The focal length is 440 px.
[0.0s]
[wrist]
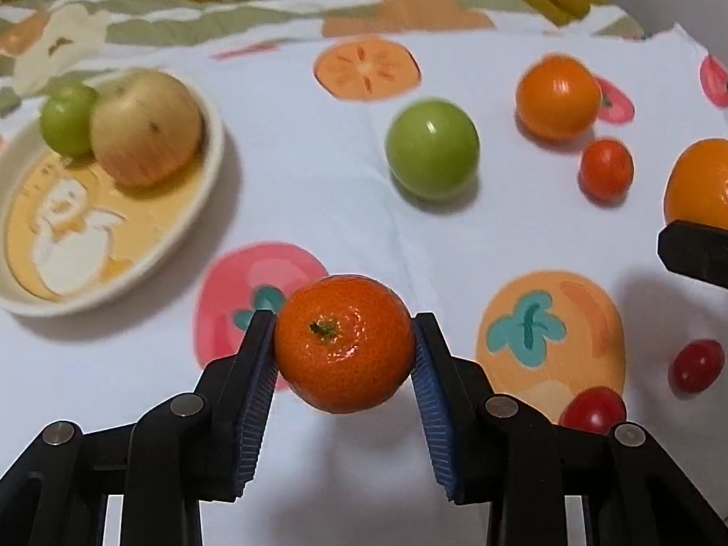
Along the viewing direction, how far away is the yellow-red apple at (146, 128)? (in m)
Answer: 0.225 m
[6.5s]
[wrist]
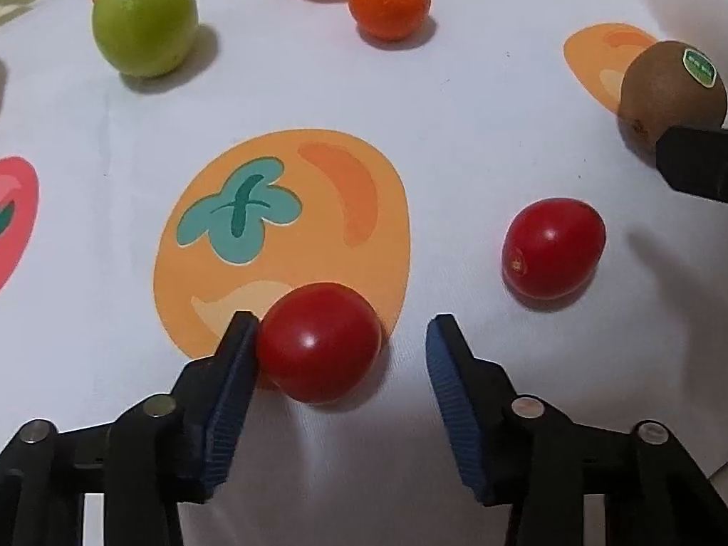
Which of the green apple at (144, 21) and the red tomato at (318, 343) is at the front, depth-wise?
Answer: the red tomato
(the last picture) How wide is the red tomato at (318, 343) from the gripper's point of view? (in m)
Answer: 0.031 m
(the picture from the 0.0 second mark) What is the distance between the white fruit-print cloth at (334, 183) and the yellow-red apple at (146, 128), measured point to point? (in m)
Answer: 0.116 m
